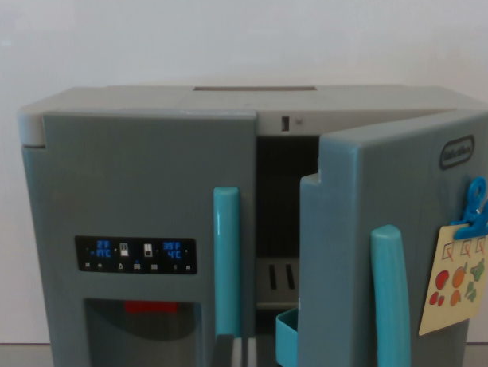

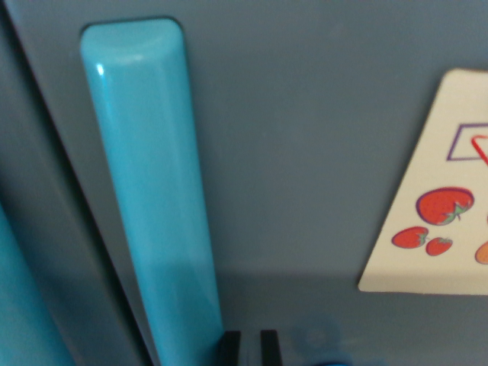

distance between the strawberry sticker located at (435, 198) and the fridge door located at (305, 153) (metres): 0.04
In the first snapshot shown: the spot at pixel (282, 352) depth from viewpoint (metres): 0.33
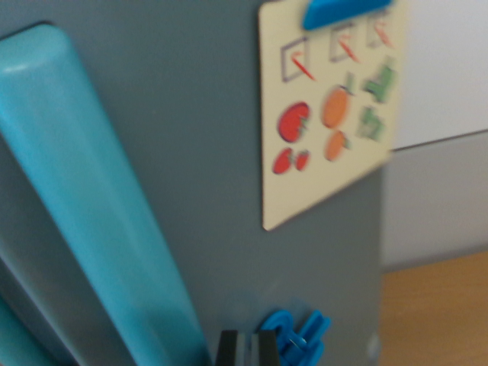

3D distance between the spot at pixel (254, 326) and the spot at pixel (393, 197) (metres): 0.29
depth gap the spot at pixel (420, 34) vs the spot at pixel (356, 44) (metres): 0.20
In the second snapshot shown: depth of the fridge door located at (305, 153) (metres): 0.12
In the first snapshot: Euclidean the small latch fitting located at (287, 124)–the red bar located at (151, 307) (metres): 0.18
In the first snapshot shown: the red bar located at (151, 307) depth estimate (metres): 0.39
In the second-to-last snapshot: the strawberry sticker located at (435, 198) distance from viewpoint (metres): 0.14
